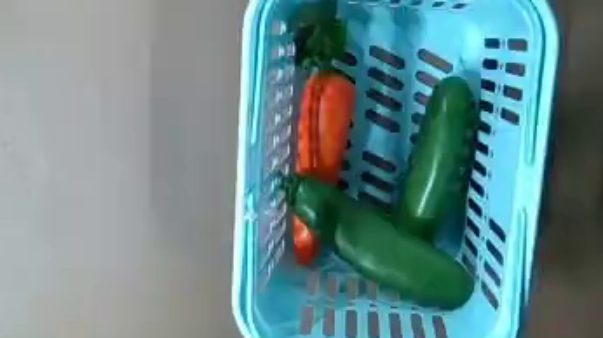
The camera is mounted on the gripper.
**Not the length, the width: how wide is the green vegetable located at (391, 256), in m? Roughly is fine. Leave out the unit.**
0.05

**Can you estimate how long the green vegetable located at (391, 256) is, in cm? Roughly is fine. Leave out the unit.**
17

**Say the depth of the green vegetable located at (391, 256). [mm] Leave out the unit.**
526

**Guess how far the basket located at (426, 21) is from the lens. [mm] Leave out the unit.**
566

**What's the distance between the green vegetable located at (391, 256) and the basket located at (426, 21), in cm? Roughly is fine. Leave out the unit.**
20

